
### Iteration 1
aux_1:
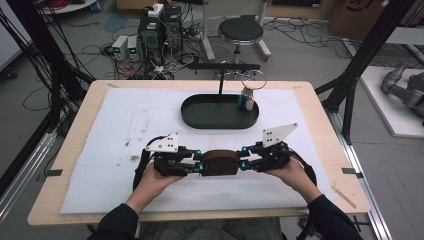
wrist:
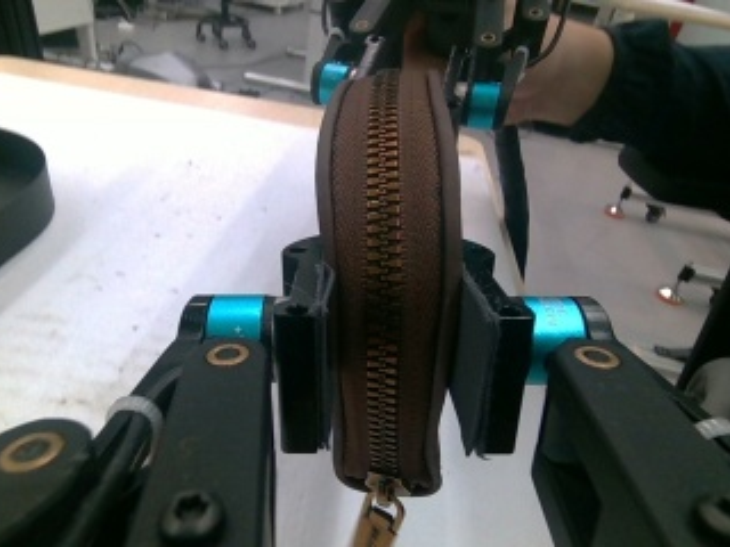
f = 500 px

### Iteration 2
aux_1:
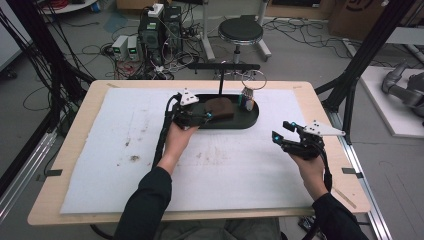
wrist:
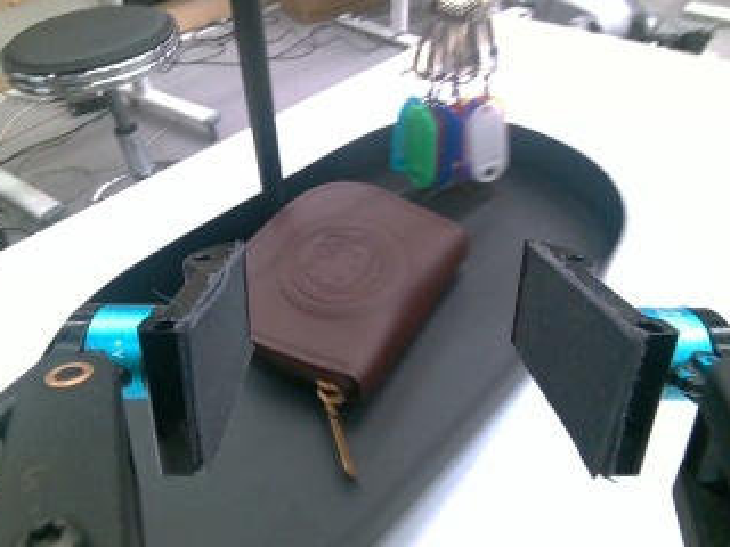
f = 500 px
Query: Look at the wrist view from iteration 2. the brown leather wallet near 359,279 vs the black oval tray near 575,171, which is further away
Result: That would be the black oval tray.
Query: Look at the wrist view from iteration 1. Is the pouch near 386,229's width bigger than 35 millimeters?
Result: no
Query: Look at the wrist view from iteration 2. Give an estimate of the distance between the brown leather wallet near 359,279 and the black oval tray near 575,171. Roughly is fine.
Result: roughly 146 millimeters
